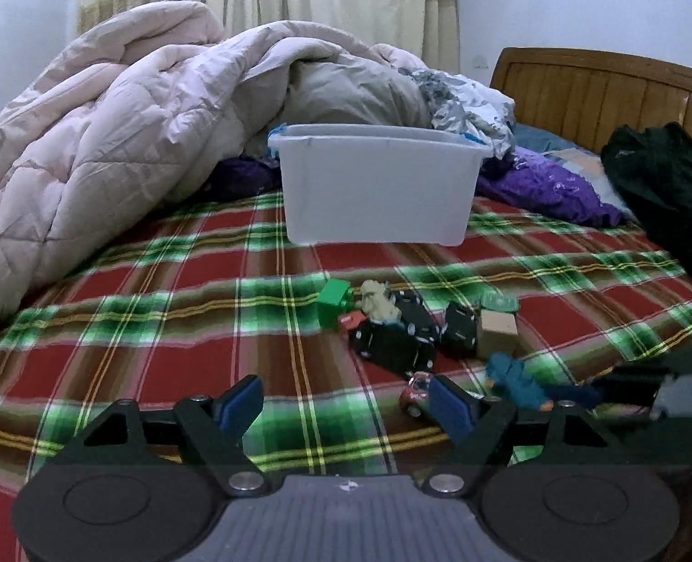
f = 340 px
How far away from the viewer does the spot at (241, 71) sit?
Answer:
52.5 centimeters.
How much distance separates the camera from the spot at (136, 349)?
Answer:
25.7 centimeters.
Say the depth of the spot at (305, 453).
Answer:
18.2 centimeters.
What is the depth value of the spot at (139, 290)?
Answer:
34.5 centimeters.
